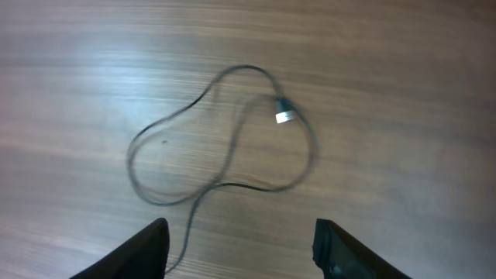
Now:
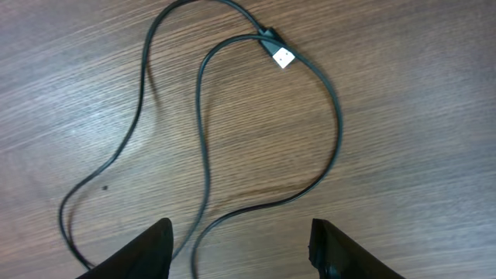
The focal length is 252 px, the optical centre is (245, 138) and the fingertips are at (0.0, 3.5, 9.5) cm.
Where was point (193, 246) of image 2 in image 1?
[199, 197]
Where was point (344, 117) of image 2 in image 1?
[313, 159]
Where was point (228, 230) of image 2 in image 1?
[222, 195]
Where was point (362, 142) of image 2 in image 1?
[317, 177]
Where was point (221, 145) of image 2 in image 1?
[239, 145]
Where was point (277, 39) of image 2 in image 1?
[291, 104]
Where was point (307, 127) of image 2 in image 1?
[290, 156]
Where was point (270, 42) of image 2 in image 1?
[286, 104]
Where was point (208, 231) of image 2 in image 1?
[210, 190]
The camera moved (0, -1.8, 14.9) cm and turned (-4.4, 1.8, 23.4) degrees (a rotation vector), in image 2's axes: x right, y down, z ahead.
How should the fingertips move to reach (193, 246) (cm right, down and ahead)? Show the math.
In image 1: (199, 197)
Lens distortion: small
Without the rotation = (199, 197) rotated by (4.4, -1.8, -23.4) degrees = (215, 192)
Disparity in y = 192 − 246 = -54 px
Pixels from centre = 192 − 138 = 54 px
Depth = (focal length × move down − pixels from centre × move ahead) ÷ disparity = (252 × (-1.8) − 54 × 14.9) ÷ (-54) = (-453.6 − 804.6) ÷ (-54) = -1258.2 ÷ (-54) = 23.3 cm
Right of the camera = (x − centre x) × depth ÷ focal length = (193 − 245) × 23.3 ÷ 252 = -4.8 cm
Down from the camera = (y − centre y) × depth ÷ focal length = (246 − 138) × 23.3 ÷ 252 = 10.0 cm
Offset = (right, down, depth) − fingertips = (-4.8, 10.0, 23.3) − (0.0, 3.5, 9.5) = (-4.8, 6.5, 13.8) cm
Is that point where the fingertips would close? no
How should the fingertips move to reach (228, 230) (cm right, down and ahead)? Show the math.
In image 1: (222, 195)
Lens distortion: small
Without the rotation = (222, 195) rotated by (4.4, -1.8, -23.4) degrees = (235, 182)
Disparity in y = 182 − 230 = -48 px
Pixels from centre = 182 − 138 = 44 px
Depth = (focal length × move down − pixels from centre × move ahead) ÷ disparity = (252 × (-1.8) − 44 × 14.9) ÷ (-48) = (-453.6 − 655.6) ÷ (-48) = -1109.2 ÷ (-48) = 23.1 cm
Right of the camera = (x − centre x) × depth ÷ focal length = (228 − 245) × 23.1 ÷ 252 = -1.6 cm
Down from the camera = (y − centre y) × depth ÷ focal length = (230 − 138) × 23.1 ÷ 252 = 8.4 cm
Offset = (right, down, depth) − fingertips = (-1.6, 8.4, 23.1) − (0.0, 3.5, 9.5) = (-1.6, 4.9, 13.6) cm
Is that point where the fingertips would close? no
